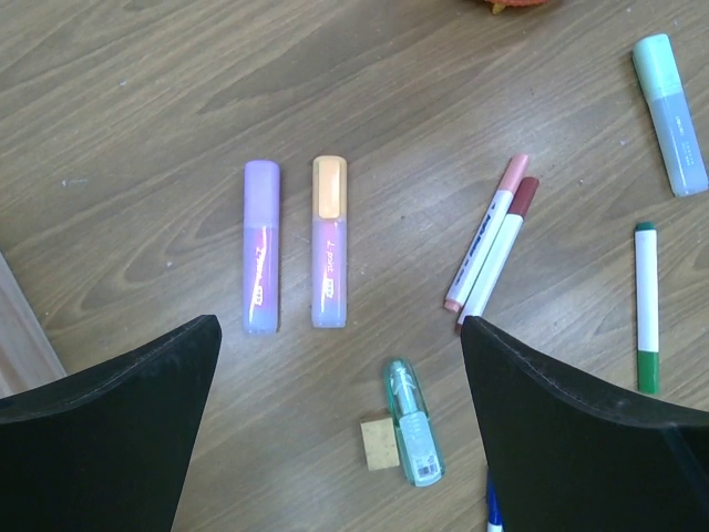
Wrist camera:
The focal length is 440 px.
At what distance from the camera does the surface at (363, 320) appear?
30.7 cm
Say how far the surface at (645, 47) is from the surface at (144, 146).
36.8 cm
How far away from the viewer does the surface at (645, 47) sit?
31.0 cm
